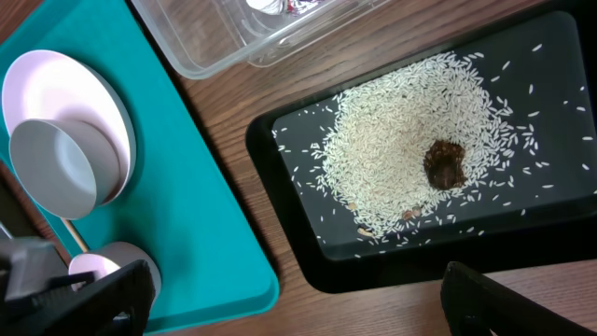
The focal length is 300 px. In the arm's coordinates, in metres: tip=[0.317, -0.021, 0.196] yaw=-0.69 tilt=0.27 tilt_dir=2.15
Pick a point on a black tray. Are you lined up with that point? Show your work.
Black tray: at (544, 237)
Where the gripper would land: (353, 133)
Gap right in the image ≈ 0.168 m
Gap up in the image ≈ -0.078 m
Image right, in the arm's axes = (cos(yaw), sin(yaw)) = (cos(-0.69), sin(-0.69)) = (0.771, -0.637)
Image up, in the arm's axes = (-sin(yaw), cos(yaw)) = (0.637, 0.771)
Move = gap right × image right + gap up × image up = 0.168 × (0.771, -0.637) + (-0.078) × (0.637, 0.771) = (0.080, -0.167) m
Goal = tip + move = (0.317, -0.021) + (0.080, -0.167) = (0.397, -0.188) m
Length of the move = √(0.080² + (-0.167)²) = 0.185 m
Lined up (within 0.02 m)? 0.185 ≥ 0.02, so no
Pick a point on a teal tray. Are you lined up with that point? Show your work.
Teal tray: at (174, 214)
Where the gripper would land: (353, 133)
Gap right in the image ≈ -0.211 m
Gap up in the image ≈ -0.118 m
Image right, in the arm's axes = (cos(yaw), sin(yaw)) = (cos(-0.69), sin(-0.69)) = (0.771, -0.637)
Image up, in the arm's axes = (-sin(yaw), cos(yaw)) = (0.637, 0.771)
Move = gap right × image right + gap up × image up = -0.211 × (0.771, -0.637) + (-0.118) × (0.637, 0.771) = (-0.238, 0.043) m
Goal = tip + move = (0.317, -0.021) + (-0.238, 0.043) = (0.079, 0.022) m
Length of the move = √((-0.238)² + 0.043²) = 0.242 m
Lined up (within 0.02 m)? 0.242 ≥ 0.02, so no
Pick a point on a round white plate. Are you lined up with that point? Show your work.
Round white plate: at (54, 90)
Where the gripper would land: (353, 133)
Gap right in the image ≈ -0.352 m
Gap up in the image ≈ 0.028 m
Image right, in the arm's axes = (cos(yaw), sin(yaw)) = (cos(-0.69), sin(-0.69)) = (0.771, -0.637)
Image up, in the arm's axes = (-sin(yaw), cos(yaw)) = (0.637, 0.771)
Move = gap right × image right + gap up × image up = -0.352 × (0.771, -0.637) + 0.028 × (0.637, 0.771) = (-0.254, 0.246) m
Goal = tip + move = (0.317, -0.021) + (-0.254, 0.246) = (0.063, 0.225) m
Length of the move = √((-0.254)² + 0.246²) = 0.354 m
Lined up (within 0.02 m)? 0.354 ≥ 0.02, so no
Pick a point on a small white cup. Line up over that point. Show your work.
Small white cup: at (62, 154)
Where the gripper would land: (353, 133)
Gap right in the image ≈ -0.362 m
Gap up in the image ≈ -0.052 m
Image right, in the arm's axes = (cos(yaw), sin(yaw)) = (cos(-0.69), sin(-0.69)) = (0.771, -0.637)
Image up, in the arm's axes = (-sin(yaw), cos(yaw)) = (0.637, 0.771)
Move = gap right × image right + gap up × image up = -0.362 × (0.771, -0.637) + (-0.052) × (0.637, 0.771) = (-0.312, 0.191) m
Goal = tip + move = (0.317, -0.021) + (-0.312, 0.191) = (0.005, 0.170) m
Length of the move = √((-0.312)² + 0.191²) = 0.366 m
Lined up before the move (within 0.02 m)? 0.366 ≥ 0.02, so no
